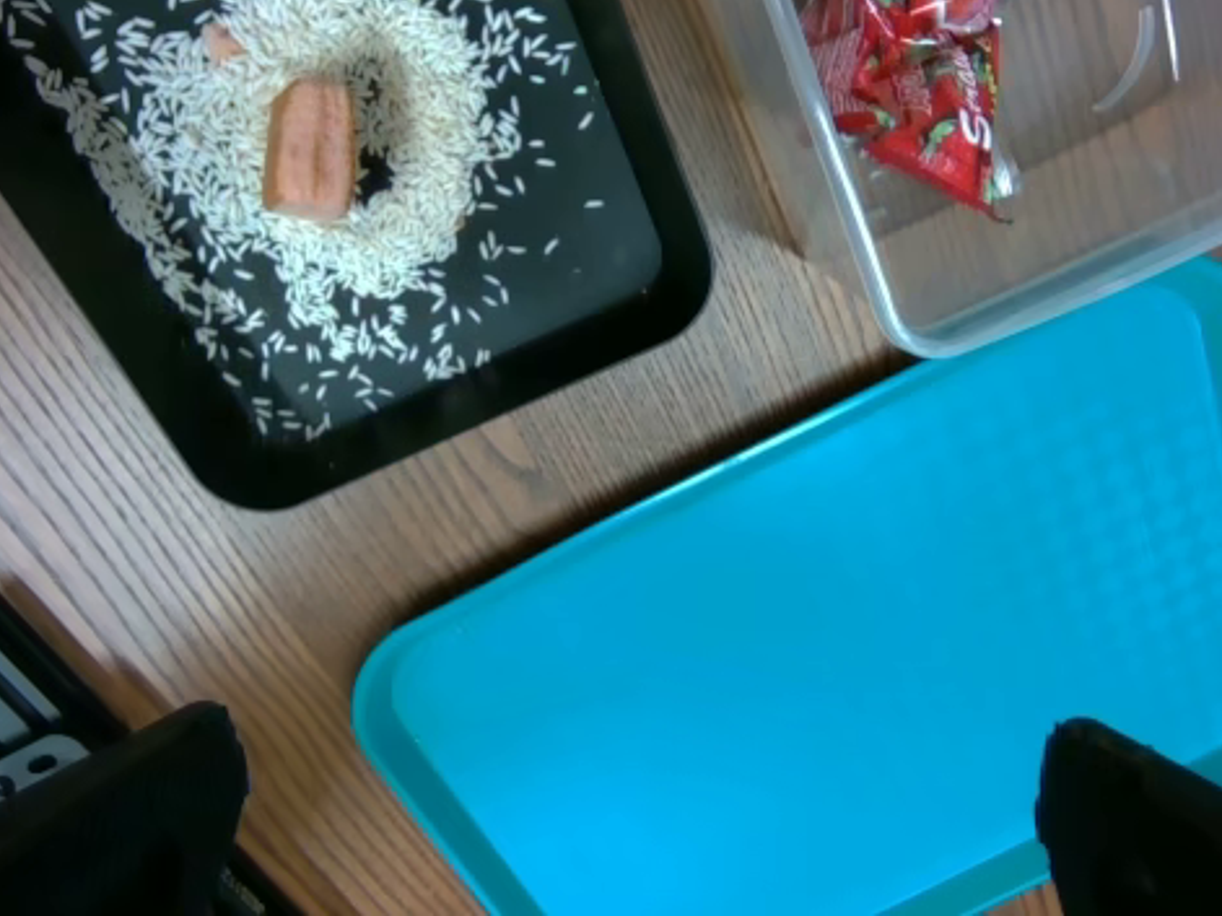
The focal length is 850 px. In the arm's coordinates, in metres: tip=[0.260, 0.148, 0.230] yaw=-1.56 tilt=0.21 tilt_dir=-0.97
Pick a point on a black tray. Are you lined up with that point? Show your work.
Black tray: at (569, 333)
Spot straight below the gripper: (534, 332)
Gap right in the picture ≈ 0.013 m
Gap up in the picture ≈ 0.000 m
Picture right, in the arm's axes = (cos(yaw), sin(yaw)) = (cos(-1.56), sin(-1.56)) = (0.011, -1.000)
Picture up, in the arm's axes = (-sin(yaw), cos(yaw)) = (1.000, 0.011)
Move = gap right · picture right + gap up · picture up = 0.013 · (0.011, -1.000) + 0.000 · (1.000, 0.011) = (0.000, -0.013) m
Target = tip + move = (0.260, 0.148) + (0.000, -0.013) = (0.260, 0.135) m
Distance to move = √(0.000² + (-0.013)²) = 0.013 m
Lined up (within 0.02 m)? 0.013 < 0.02, so yes
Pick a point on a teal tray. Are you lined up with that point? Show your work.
Teal tray: at (712, 722)
Spot straight below the gripper: (534, 332)
Gap right in the picture ≈ 0.075 m
Gap up in the picture ≈ -0.185 m
Picture right, in the arm's axes = (cos(yaw), sin(yaw)) = (cos(-1.56), sin(-1.56)) = (0.011, -1.000)
Picture up, in the arm's axes = (-sin(yaw), cos(yaw)) = (1.000, 0.011)
Move = gap right · picture right + gap up · picture up = 0.075 · (0.011, -1.000) + (-0.185) · (1.000, 0.011) = (-0.184, -0.077) m
Target = tip + move = (0.260, 0.148) + (-0.184, -0.077) = (0.076, 0.071) m
Distance to move = √((-0.184)² + (-0.077)²) = 0.199 m
Lined up (within 0.02 m)? 0.199 ≥ 0.02, so no
